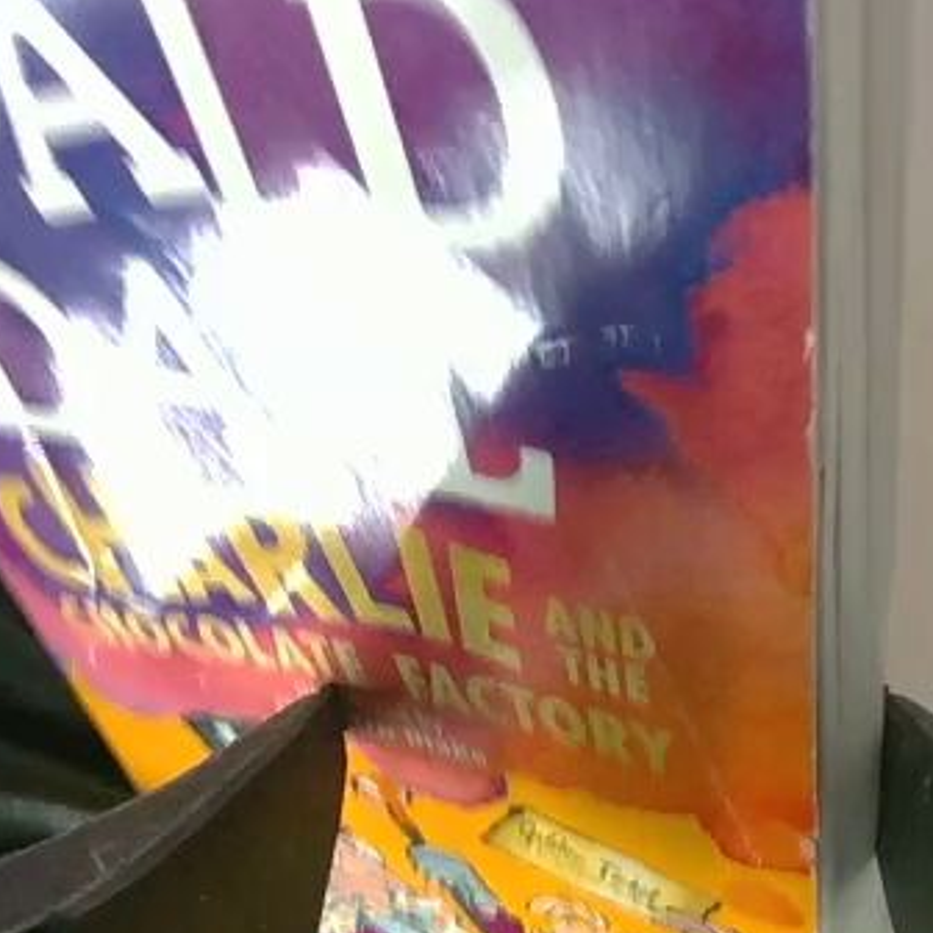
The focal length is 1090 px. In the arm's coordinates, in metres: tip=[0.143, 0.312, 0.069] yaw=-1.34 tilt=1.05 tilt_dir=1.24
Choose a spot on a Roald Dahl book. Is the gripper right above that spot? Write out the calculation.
Roald Dahl book: pixel (323, 270)
Going straight down, the gripper lands at: (602, 723)
Offset right in the picture ~ 0.005 m (measured parallel to the ground, though from here the point appears left of the landing spot)
Offset up in the picture ~ 0.062 m
Picture right, in the arm's axes = (cos(yaw), sin(yaw)) = (cos(-1.34), sin(-1.34)) = (0.229, -0.973)
Picture up, in the arm's axes = (-sin(yaw), cos(yaw)) = (0.973, 0.229)
Move = offset right * picture right + offset up * picture up = 0.005 * (0.229, -0.973) + 0.062 * (0.973, 0.229) = (0.061, 0.009) m
Goal = tip + move = (0.143, 0.312) + (0.061, 0.009) = (0.204, 0.321) m
Length of the move = sqrt(0.061**2 + 0.009**2) = 0.062 m
Lined up (within 0.02 m)? 0.062 >= 0.02, so no
